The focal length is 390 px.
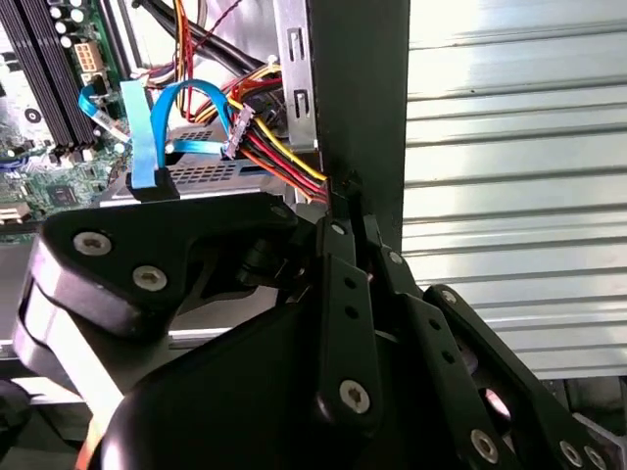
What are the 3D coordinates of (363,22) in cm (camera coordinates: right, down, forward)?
(1.9, -7.7, 14.0)

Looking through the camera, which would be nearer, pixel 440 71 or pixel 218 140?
pixel 218 140

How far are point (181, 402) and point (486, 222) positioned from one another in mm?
384

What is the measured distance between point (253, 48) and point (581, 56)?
0.26 metres

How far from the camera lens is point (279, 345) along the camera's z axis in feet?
0.26

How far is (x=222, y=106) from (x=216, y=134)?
0.244 ft

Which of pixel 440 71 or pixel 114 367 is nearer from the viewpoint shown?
pixel 114 367

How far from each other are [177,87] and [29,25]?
0.20 m

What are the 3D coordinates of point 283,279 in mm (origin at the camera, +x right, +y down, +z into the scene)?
(-9, 14, 118)

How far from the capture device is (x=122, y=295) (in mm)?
66

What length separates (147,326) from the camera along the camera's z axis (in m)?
0.07

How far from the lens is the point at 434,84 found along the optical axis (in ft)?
1.04

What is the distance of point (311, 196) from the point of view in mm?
180

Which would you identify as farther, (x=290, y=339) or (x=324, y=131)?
(x=324, y=131)

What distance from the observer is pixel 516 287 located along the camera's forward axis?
430 mm

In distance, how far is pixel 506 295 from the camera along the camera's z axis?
0.44m

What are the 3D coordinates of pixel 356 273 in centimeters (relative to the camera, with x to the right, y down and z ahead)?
(1.1, 1.1, 10.1)

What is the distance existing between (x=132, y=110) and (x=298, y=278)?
3.13 inches

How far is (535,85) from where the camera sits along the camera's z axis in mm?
316

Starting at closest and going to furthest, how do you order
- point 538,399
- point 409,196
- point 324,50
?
point 538,399
point 324,50
point 409,196

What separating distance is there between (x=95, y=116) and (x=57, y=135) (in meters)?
0.08

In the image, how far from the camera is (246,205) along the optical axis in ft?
0.36

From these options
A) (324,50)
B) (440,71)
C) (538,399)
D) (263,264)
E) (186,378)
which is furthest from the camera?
(440,71)
